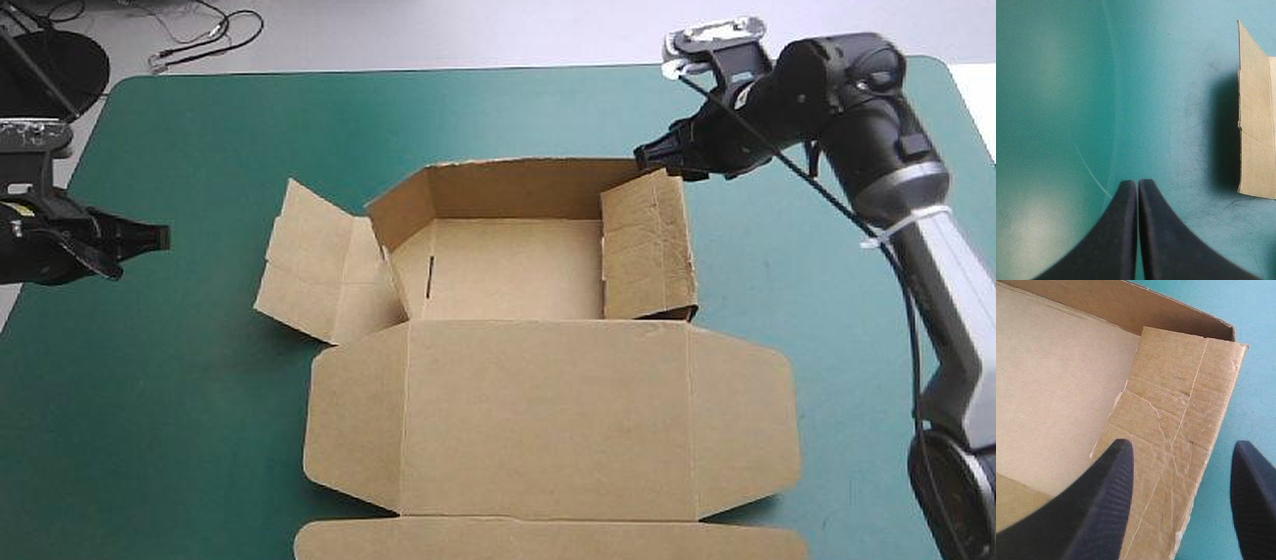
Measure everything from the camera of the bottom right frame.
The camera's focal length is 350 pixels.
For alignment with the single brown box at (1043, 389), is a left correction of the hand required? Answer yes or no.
Yes

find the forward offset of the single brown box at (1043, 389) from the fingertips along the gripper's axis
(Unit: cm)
20.7

